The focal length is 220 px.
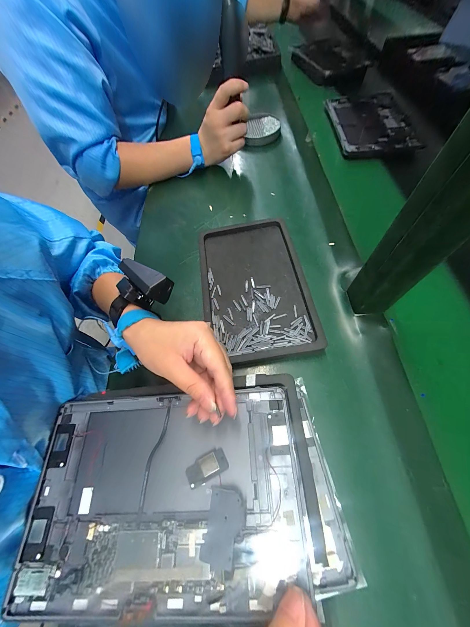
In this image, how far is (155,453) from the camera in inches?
9.15

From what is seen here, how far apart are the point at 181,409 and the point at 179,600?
143 millimetres

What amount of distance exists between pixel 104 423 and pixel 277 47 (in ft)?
3.428

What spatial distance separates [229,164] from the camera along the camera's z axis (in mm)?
511

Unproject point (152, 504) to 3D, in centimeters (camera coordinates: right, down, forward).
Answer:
(-7.8, 17.9, 21.0)

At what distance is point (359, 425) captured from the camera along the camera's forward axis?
258mm

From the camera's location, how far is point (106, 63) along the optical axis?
0.408 meters

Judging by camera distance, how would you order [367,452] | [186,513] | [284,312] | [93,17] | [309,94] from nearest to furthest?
1. [186,513]
2. [367,452]
3. [284,312]
4. [93,17]
5. [309,94]

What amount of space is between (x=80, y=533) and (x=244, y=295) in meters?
0.308

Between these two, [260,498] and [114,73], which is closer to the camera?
[260,498]

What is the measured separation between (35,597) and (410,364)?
17.57 inches

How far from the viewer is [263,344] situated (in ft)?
0.982

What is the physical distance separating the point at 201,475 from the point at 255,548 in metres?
0.070

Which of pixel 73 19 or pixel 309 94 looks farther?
pixel 309 94

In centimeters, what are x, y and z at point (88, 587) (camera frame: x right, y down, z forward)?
(-12.3, 23.0, 18.8)

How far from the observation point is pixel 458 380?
27.6 cm

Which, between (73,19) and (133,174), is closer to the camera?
(73,19)

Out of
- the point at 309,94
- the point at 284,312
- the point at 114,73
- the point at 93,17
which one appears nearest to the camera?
the point at 284,312

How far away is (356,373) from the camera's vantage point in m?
0.285

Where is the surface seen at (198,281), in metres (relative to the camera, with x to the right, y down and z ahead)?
(-0.061, -0.053, 0.377)

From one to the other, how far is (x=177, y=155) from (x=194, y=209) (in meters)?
0.127

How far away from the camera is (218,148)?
1.499 feet

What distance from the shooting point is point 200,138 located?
464mm
